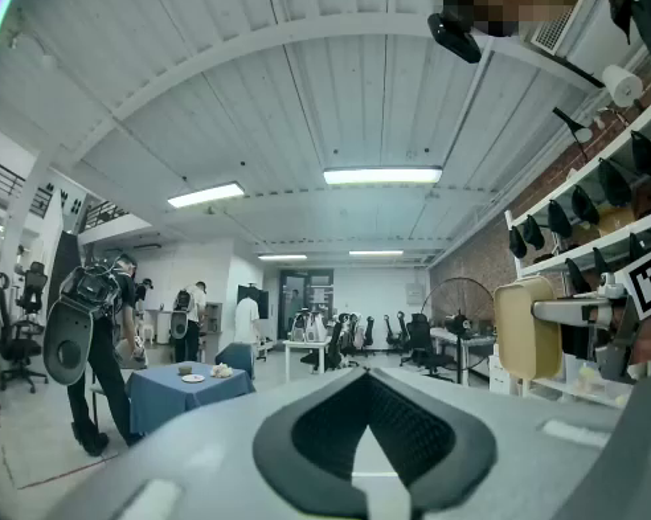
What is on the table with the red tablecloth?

The tablecloth is blue, not red, and a white plate and a few other small items are on it.

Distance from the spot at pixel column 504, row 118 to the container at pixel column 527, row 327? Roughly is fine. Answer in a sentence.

The segment joining the container at pixel column 527, row 327 and the spot at pixel column 504, row 118 has a length of 7 feet.

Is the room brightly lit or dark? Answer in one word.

Bright

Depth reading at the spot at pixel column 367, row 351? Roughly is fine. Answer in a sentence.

The distance from the camera to the spot at pixel column 367, row 351 is 17 feet.

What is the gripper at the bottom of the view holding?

It does not appear to be holding anything.

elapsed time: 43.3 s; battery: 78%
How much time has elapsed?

43.3 s

